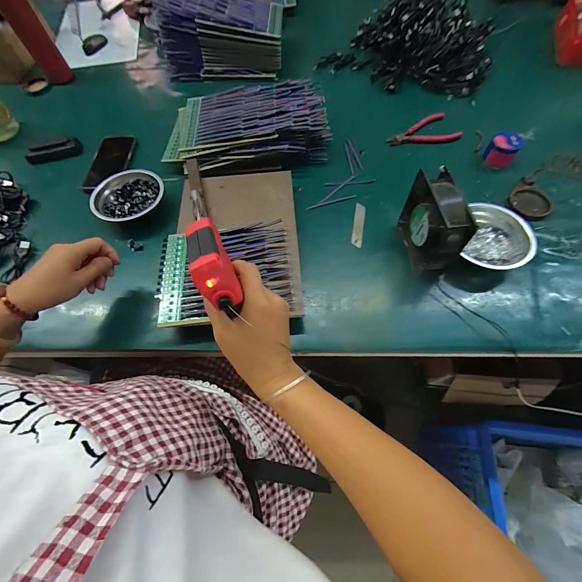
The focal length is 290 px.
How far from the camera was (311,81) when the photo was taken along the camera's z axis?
590mm

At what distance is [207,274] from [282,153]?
421mm

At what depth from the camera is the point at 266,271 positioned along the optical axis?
434mm

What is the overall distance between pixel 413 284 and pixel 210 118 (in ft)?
1.67

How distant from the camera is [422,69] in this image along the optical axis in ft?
2.15

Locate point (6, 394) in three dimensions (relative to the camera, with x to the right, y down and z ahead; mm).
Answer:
(-223, 81, 224)

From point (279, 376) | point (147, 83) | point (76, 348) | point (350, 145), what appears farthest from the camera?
point (147, 83)

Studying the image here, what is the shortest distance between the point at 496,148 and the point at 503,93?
0.25 m

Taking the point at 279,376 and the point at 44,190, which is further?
the point at 44,190

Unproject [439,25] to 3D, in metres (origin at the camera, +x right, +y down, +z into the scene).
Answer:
(0.313, -0.560, 0.602)

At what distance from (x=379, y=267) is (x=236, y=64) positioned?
0.66 metres

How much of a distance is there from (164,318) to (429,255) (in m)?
0.40

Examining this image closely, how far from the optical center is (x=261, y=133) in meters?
0.55

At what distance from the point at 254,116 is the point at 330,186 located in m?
0.20

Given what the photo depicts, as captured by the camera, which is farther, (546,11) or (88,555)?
(546,11)

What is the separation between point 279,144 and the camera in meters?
0.55

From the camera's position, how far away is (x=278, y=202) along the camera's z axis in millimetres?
498

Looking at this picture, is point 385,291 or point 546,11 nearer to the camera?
point 385,291

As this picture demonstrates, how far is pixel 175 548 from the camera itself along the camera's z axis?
173mm

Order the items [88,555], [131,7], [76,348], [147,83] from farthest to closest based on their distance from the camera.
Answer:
[131,7]
[147,83]
[76,348]
[88,555]

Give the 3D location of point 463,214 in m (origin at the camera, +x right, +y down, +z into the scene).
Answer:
(0.222, -0.098, 0.367)

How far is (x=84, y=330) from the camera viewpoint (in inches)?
16.51

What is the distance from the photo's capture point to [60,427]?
0.20m
